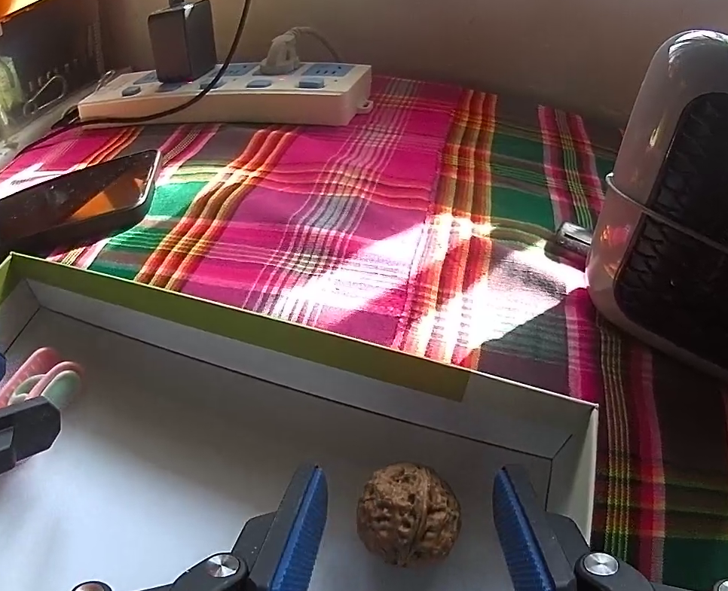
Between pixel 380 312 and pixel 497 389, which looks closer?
pixel 497 389

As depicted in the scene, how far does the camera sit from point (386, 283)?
0.197 meters

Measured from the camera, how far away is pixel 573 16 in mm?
321

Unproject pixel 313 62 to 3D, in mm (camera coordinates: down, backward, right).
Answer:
(-192, -345, -44)

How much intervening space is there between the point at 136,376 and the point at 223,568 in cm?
11.0

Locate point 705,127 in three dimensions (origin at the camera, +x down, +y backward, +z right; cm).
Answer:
(-5.8, -11.1, 10.5)

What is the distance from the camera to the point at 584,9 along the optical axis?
1.028 ft

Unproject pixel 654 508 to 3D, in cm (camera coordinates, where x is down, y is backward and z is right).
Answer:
(7.1, -12.4, 10.0)

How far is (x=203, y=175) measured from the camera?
265mm

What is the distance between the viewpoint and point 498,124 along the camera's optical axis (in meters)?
0.324

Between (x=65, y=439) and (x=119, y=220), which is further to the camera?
(x=119, y=220)

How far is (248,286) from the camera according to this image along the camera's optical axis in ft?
0.644

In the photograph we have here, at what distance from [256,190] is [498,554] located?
21.3 centimetres

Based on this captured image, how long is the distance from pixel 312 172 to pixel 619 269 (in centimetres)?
17.6

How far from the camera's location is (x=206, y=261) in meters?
0.208

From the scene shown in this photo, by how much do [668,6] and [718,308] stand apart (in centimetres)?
31.7

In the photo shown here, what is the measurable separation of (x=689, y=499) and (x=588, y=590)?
10.1cm

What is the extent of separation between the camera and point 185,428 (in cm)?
14.7

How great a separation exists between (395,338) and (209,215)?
0.408ft

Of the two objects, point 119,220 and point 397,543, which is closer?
point 397,543

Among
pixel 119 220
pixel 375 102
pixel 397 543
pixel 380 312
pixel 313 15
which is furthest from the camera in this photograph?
pixel 313 15

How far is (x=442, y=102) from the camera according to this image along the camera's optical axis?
350mm

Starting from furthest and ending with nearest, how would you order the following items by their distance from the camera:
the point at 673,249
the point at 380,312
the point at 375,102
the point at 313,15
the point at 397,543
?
the point at 313,15, the point at 375,102, the point at 380,312, the point at 673,249, the point at 397,543
